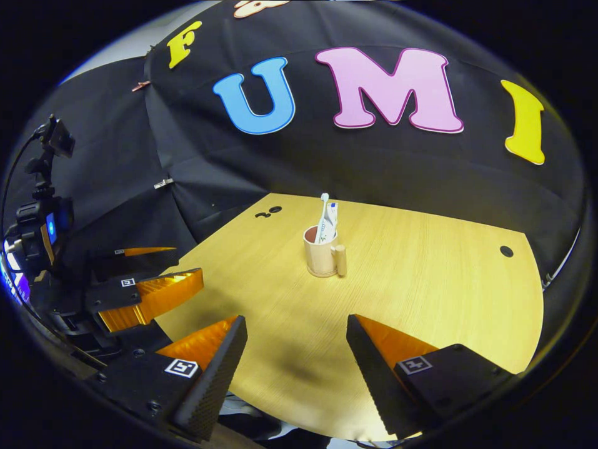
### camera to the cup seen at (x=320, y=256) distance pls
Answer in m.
0.442 meters

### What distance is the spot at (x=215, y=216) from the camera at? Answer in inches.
39.8 inches

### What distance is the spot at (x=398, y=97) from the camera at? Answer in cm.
37.0 centimeters

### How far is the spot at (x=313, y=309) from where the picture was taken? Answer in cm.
39.6 centimeters

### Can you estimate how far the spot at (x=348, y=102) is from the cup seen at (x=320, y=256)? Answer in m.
0.469 meters

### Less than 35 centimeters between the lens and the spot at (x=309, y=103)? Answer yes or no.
no

